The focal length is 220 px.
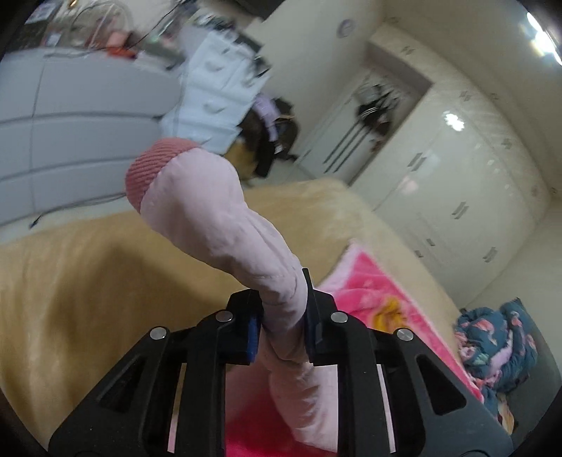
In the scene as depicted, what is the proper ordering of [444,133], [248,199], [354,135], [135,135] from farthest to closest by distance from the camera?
[354,135] > [444,133] > [135,135] > [248,199]

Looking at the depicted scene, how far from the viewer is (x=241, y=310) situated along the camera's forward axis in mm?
82

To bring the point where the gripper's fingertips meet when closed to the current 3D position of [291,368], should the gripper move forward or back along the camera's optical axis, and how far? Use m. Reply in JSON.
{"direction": "back", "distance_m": 0.036}

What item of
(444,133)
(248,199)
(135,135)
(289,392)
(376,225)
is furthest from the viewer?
(444,133)

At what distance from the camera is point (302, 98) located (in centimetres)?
221.3

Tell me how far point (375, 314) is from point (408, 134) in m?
2.377

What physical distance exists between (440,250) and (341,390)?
9.477 ft

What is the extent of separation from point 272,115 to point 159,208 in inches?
60.16

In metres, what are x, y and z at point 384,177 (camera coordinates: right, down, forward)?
(1.209, -0.540, 2.297)

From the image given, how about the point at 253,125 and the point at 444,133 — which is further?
the point at 444,133

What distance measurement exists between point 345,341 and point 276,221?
0.461m

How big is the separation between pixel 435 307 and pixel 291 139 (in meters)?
1.786

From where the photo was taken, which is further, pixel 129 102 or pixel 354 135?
pixel 354 135

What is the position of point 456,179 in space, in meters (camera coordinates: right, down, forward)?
(2.060, -0.520, 1.883)

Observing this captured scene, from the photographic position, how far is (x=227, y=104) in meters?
1.042

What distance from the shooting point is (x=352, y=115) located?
2.801 m

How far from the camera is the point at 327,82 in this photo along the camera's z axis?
2.247 metres

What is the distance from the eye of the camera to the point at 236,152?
1345mm

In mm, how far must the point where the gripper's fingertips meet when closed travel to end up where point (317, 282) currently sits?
318

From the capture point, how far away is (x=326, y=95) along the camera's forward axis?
253.3 cm

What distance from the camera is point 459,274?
2050 mm

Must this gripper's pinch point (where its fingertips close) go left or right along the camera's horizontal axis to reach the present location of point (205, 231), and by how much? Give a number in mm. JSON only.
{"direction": "left", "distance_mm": 20}

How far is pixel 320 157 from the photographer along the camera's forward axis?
3.182 meters

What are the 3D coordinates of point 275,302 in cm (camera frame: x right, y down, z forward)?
(-0.2, 2.7, 7.2)

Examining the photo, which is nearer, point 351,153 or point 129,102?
point 129,102

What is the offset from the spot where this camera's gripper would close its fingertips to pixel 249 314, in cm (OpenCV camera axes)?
(-1.2, 0.1, -5.2)

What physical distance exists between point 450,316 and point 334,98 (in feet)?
10.007
